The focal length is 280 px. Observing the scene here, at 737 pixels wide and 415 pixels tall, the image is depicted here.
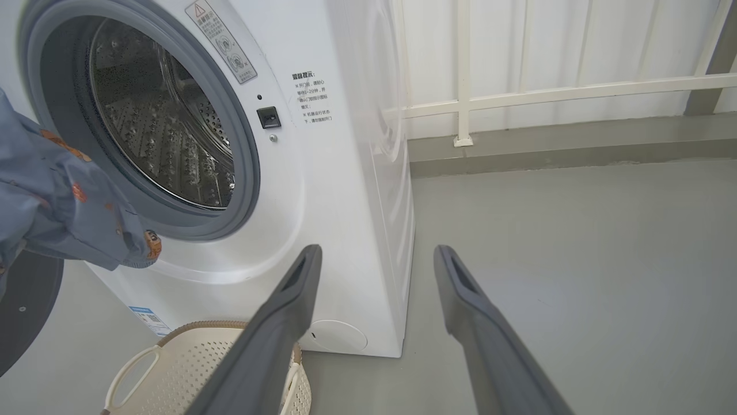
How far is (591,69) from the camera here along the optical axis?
89.2 cm

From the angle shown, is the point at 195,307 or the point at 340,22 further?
the point at 195,307

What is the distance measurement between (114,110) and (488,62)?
1.013 m

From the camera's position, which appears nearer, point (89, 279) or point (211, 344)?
point (211, 344)

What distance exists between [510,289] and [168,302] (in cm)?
68.0

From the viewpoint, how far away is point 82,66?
14.49 inches

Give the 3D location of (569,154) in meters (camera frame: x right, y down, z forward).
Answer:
(0.673, -0.170, 0.926)

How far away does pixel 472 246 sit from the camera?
715mm

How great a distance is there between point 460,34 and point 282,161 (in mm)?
826

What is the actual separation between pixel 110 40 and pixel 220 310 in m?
0.463

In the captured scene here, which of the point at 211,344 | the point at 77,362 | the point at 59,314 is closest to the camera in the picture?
the point at 211,344

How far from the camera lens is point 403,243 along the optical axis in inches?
21.75

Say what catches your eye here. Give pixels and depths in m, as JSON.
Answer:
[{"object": "basket", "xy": [189, 357], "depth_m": 0.505}, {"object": "white railing", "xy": [517, 95], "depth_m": 0.938}]

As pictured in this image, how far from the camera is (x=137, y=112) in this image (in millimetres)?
499

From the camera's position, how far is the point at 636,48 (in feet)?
2.736

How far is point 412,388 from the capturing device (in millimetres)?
464

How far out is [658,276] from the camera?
537mm

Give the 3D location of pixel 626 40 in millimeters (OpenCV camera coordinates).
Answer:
(803, -512, 830)
